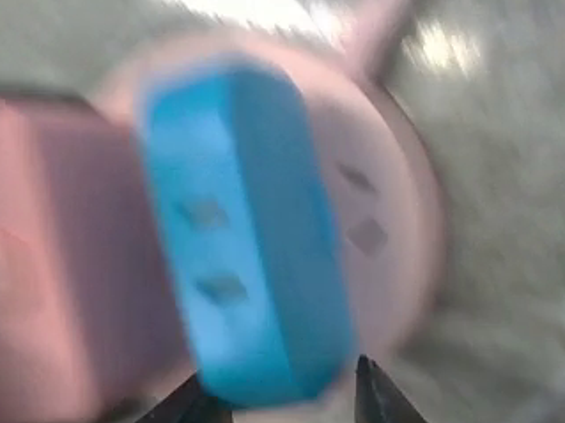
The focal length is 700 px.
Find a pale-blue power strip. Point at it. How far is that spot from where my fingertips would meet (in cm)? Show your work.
Where the fingertips would meet: at (291, 379), depth ≈ 14.9 cm
Pale-blue power strip: at (238, 192), depth ≈ 11.6 cm
Ahead = object depth − fingertip depth = 11.6 − 14.9 = -3.3 cm
Right of the fingertips ≈ -0.8 cm
Down from the fingertips ≈ -3.5 cm
Distance = √(ahead² + right² + down²) = √((-3.3)² + (-0.8)² + (-3.5)²) = 4.9 cm
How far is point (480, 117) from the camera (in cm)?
18.0
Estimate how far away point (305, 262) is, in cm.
13.3
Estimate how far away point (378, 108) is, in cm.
17.4
